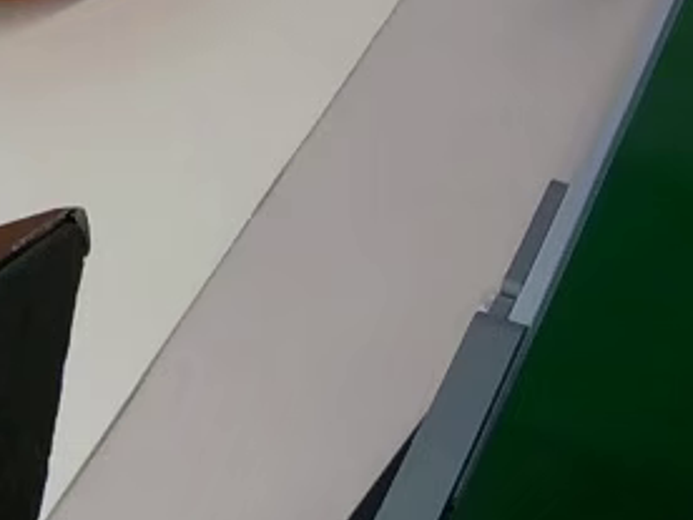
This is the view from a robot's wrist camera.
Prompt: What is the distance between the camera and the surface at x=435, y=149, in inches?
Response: 13.9 in.

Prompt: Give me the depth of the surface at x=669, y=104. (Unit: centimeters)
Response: It's 26.2 cm away.

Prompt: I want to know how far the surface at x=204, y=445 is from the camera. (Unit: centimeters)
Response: Maybe 30.7 cm.

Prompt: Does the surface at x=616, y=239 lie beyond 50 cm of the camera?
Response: No

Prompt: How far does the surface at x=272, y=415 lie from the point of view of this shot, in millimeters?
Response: Estimated at 308 mm.

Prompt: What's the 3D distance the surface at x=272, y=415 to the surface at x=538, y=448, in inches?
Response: It's about 4.4 in.

